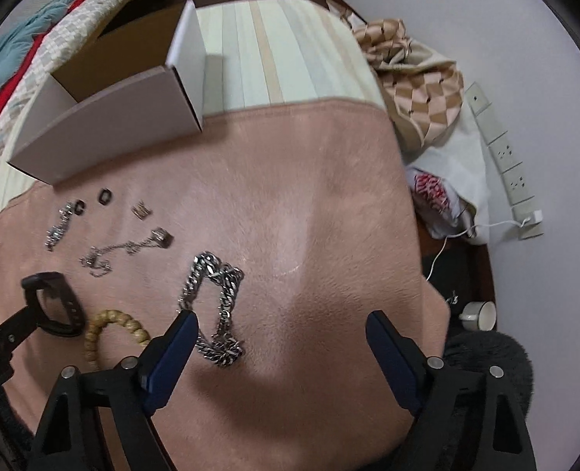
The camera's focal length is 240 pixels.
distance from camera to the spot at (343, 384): 13.1 cm.
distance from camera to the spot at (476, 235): 44.4 cm.
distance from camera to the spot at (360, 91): 18.1 cm.
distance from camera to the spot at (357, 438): 12.1 cm.
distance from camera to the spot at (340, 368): 13.3 cm.
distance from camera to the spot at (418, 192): 49.8 cm.
